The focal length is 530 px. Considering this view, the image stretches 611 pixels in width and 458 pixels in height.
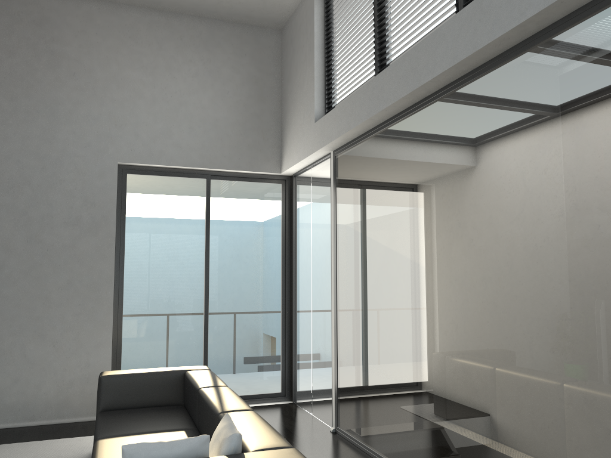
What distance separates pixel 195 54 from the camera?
6.14 m

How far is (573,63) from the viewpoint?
8.21 feet

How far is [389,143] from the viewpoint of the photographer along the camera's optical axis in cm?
418

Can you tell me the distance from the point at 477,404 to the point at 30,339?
436 cm

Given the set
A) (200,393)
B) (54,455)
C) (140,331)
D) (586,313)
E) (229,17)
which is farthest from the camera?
(229,17)

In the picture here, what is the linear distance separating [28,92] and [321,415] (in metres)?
4.50

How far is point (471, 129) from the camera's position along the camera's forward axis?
3216 millimetres

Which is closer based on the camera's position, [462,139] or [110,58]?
[462,139]

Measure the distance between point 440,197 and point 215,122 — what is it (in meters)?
3.44

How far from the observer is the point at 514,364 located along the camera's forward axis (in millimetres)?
2809

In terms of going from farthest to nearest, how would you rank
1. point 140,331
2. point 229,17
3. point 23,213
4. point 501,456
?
point 229,17
point 140,331
point 23,213
point 501,456

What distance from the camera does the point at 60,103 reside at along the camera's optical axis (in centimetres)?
559

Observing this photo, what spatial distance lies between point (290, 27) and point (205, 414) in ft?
14.8

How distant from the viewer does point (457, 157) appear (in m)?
3.34

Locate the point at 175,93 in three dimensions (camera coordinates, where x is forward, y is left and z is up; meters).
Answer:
(6.02, 1.48, 1.54)

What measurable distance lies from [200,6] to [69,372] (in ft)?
13.8

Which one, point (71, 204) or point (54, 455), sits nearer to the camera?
point (54, 455)

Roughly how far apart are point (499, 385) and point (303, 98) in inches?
147

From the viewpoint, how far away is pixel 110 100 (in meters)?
5.77

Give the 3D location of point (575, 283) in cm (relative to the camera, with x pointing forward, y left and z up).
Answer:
(246, -125, -25)

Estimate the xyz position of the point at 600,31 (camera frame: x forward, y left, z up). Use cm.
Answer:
(237, -132, 89)

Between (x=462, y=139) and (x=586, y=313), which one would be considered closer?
(x=586, y=313)

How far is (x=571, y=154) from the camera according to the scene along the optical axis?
2500 millimetres
